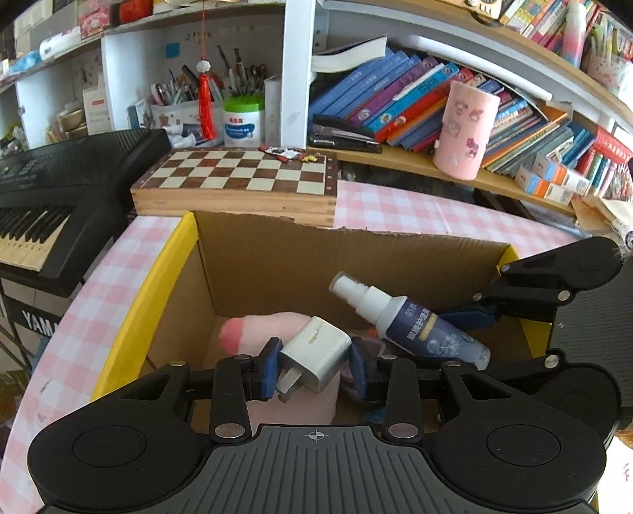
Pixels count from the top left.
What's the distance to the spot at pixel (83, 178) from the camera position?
~14.4 inches
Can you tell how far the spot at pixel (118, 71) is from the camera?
~16.0 inches
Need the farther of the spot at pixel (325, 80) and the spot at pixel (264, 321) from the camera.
the spot at pixel (325, 80)
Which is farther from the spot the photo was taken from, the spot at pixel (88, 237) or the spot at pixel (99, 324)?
the spot at pixel (88, 237)
